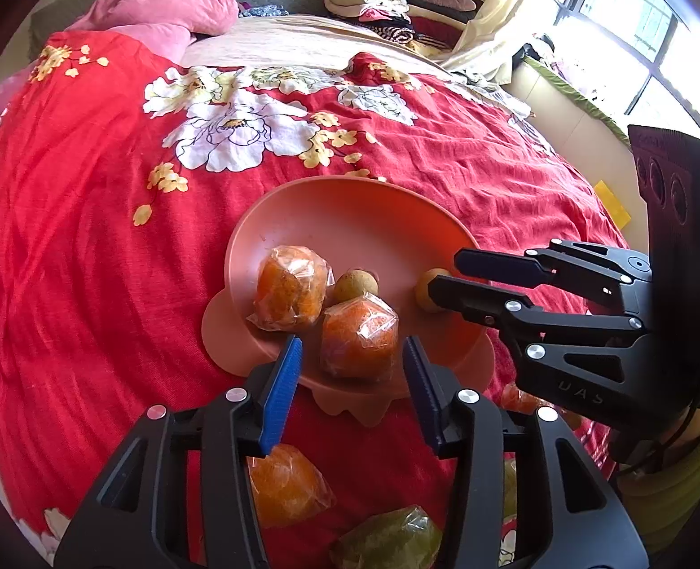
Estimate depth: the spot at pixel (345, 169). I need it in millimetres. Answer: 207
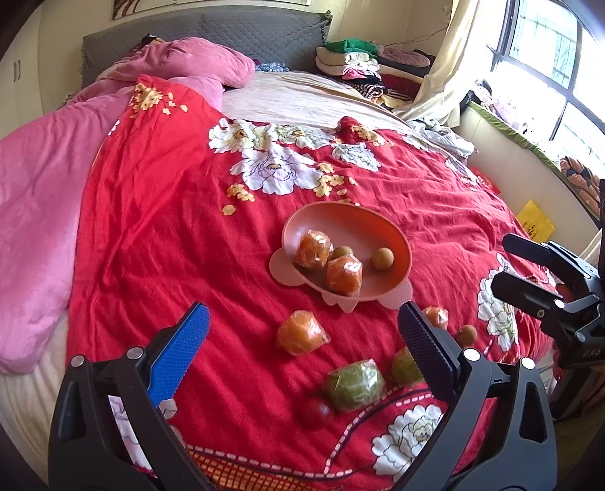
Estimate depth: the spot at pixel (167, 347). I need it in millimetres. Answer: 71
